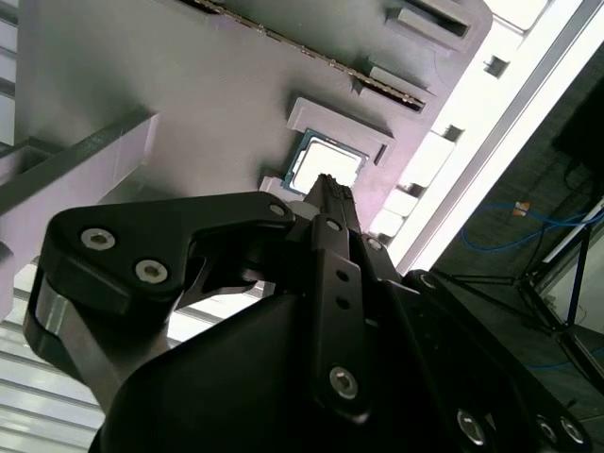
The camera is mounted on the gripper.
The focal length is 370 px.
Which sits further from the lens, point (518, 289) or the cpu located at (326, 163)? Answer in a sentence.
Point (518, 289) is the farther one.
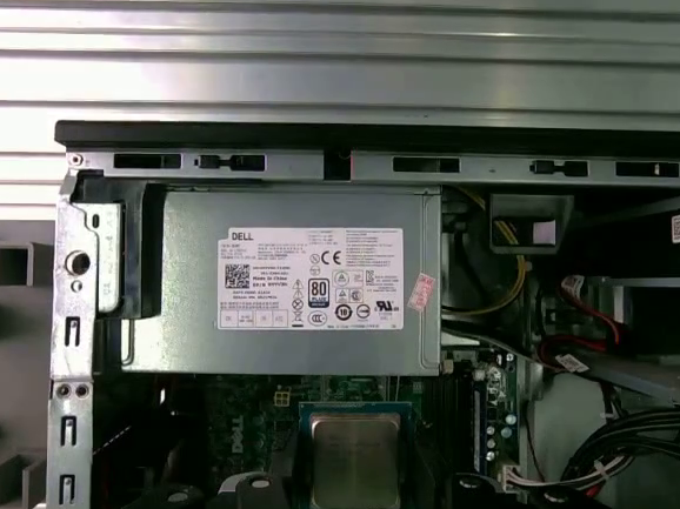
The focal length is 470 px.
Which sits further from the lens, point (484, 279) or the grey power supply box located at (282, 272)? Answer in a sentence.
Point (484, 279) is the farther one.
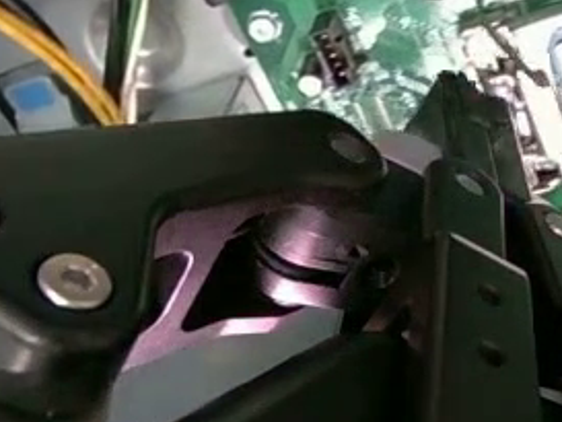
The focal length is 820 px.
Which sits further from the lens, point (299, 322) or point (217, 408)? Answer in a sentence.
Point (299, 322) is the farther one.
